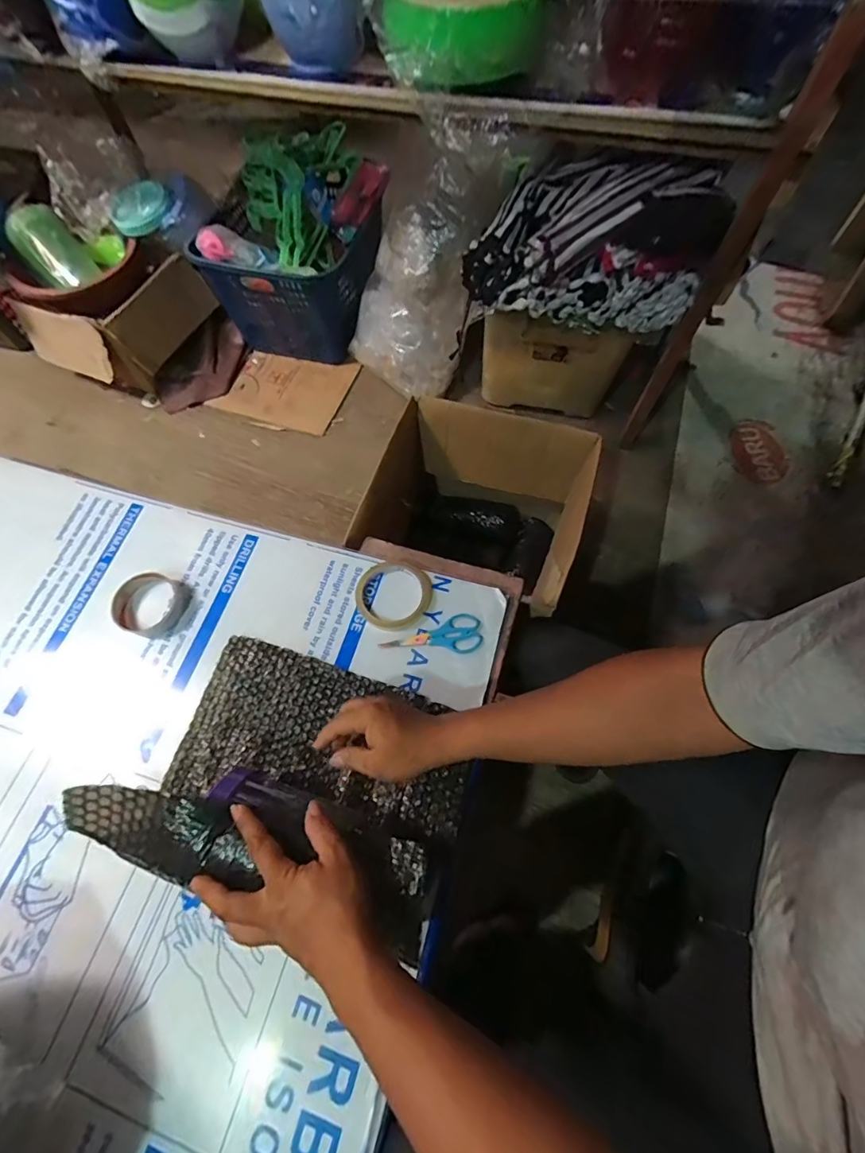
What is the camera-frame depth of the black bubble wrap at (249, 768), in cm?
45.9
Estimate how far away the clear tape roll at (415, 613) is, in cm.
58.0
